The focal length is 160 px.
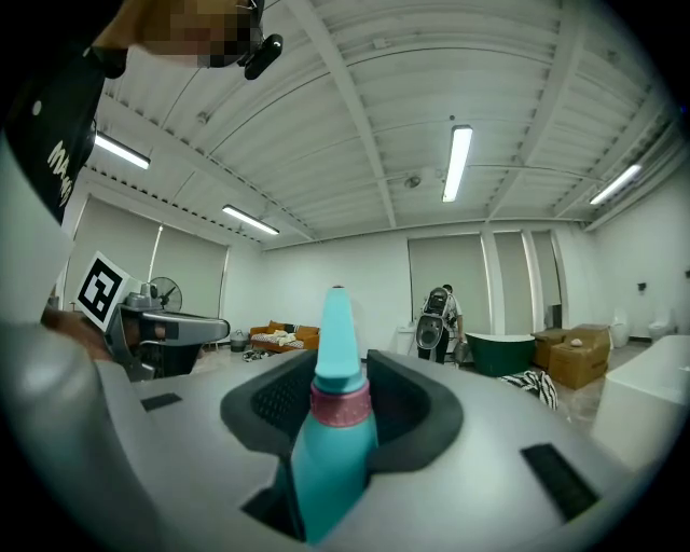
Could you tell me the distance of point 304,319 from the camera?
3.589m

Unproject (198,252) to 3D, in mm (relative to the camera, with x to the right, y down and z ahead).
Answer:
(-3485, -450, 3070)

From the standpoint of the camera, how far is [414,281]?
300.9 cm

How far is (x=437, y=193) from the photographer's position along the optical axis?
7.380 ft

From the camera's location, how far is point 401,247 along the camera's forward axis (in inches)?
125.45

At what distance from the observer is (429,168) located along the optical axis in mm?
1513

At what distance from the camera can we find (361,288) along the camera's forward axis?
10.788 ft

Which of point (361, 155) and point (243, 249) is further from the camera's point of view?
point (243, 249)

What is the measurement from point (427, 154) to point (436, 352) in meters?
2.571

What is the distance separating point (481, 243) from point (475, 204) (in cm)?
79.0

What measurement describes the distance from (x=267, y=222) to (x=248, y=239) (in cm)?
131.6

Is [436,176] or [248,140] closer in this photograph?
[248,140]

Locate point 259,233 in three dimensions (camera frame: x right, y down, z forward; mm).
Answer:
(-2263, -1002, 3893)

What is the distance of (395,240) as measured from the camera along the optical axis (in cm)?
325.8

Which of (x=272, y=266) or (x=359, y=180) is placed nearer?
(x=359, y=180)

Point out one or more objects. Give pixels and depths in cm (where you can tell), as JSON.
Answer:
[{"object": "teal spray bottle", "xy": [332, 458]}, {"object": "orange sofa", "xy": [306, 333], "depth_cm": 319.5}, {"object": "person", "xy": [441, 350], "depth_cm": 193.8}, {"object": "dark green bathtub", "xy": [507, 353]}]

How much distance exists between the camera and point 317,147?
1561 millimetres

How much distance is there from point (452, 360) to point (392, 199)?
8.965 feet
